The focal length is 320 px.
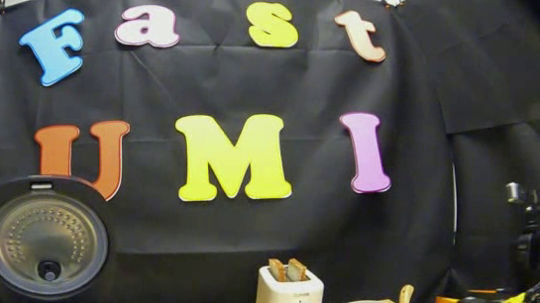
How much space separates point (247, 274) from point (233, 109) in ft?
1.961

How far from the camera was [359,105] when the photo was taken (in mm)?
1158

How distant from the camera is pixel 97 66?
3.186 ft

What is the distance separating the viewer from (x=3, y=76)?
848 mm

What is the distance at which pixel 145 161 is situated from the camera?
3.025 feet

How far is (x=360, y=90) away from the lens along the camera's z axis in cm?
117.7

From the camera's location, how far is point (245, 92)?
1.069 meters

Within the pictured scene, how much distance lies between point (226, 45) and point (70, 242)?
0.947 meters

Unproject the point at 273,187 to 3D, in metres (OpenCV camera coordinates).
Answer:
(0.013, 0.127, 1.007)

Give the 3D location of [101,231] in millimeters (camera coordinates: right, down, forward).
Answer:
(-242, 132, 398)

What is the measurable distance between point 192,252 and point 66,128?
0.624 meters

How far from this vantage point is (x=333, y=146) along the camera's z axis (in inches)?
42.73

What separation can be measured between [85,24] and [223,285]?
1.192m

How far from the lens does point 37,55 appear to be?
91.9cm

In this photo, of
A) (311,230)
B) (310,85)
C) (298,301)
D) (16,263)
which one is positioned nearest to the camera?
(16,263)

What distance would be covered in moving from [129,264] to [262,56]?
925 mm

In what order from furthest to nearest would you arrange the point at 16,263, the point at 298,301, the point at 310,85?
the point at 310,85
the point at 298,301
the point at 16,263

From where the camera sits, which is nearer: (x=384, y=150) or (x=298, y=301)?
(x=298, y=301)

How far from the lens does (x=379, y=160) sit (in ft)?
3.648

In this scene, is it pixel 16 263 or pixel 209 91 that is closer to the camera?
pixel 16 263

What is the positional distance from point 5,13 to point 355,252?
176.7 cm

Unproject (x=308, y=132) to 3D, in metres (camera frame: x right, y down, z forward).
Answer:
(0.136, -0.076, 1.083)

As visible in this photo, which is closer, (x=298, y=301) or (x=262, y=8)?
(x=298, y=301)
